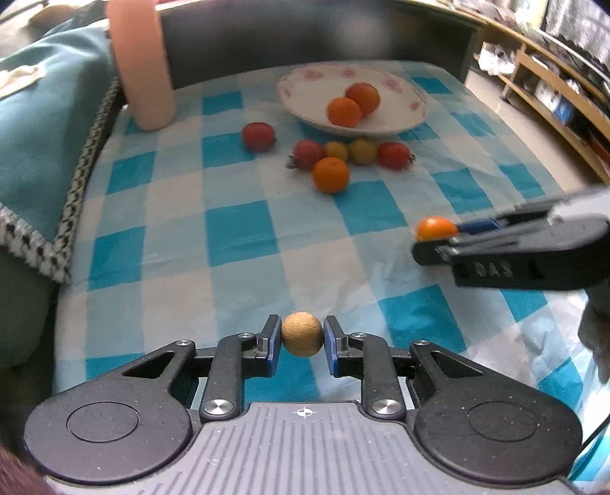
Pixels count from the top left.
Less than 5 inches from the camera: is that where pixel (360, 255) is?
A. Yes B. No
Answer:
B
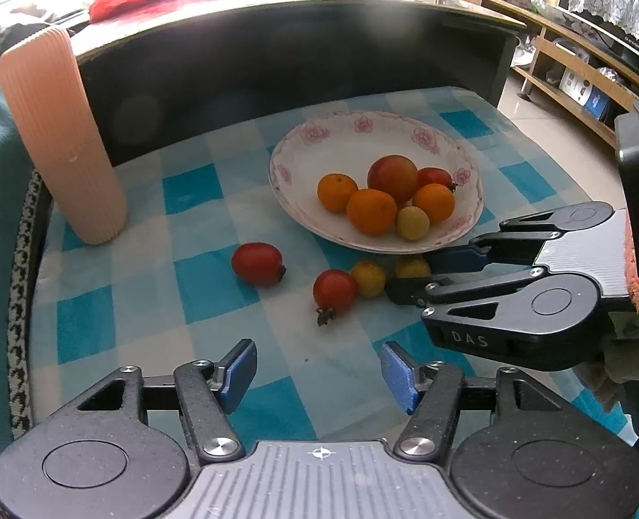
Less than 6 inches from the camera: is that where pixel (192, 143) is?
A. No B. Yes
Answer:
A
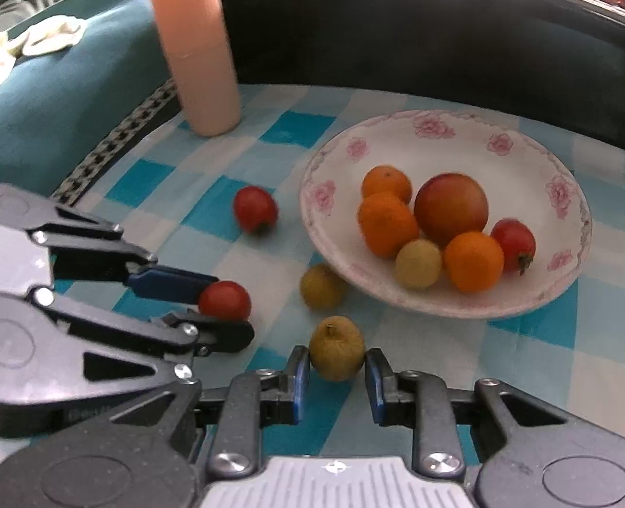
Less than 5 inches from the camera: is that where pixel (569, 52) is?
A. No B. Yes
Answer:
A
